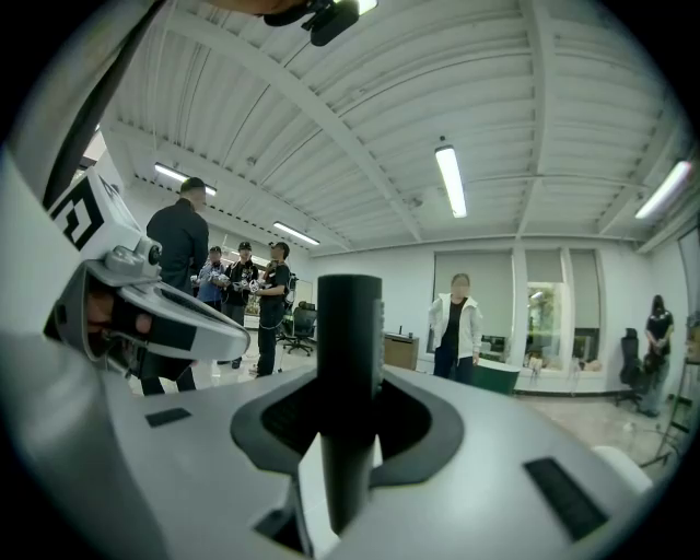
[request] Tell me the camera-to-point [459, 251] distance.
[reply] 9.4 feet.
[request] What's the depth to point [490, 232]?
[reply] 7.6 feet.
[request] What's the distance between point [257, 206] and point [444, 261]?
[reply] 13.2 feet.
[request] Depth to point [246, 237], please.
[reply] 13.1 feet.
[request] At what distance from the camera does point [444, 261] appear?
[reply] 10.0 feet.
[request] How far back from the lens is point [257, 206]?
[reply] 9.8 feet.
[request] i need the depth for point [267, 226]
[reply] 13.0 feet.
